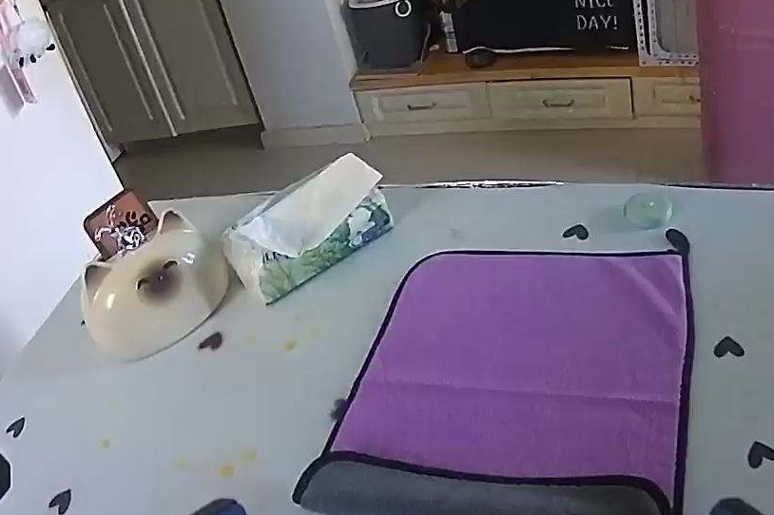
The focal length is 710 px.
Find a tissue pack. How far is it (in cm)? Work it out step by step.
Pixel: (328, 213)
Endpoints: (236, 272), (377, 184)
Size in the image = √((377 - 236)² + (272 - 184)²) = 166 px
Real size ≈ 18.0 cm
Distance = focal length × real size / size in the image = 710 × 18.0 / 166 = 77.0 cm
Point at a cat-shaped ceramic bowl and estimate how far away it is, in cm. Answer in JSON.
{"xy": [144, 298], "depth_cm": 68.1}
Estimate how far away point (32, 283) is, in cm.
124.4
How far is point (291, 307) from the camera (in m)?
0.737
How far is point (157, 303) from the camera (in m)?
0.691
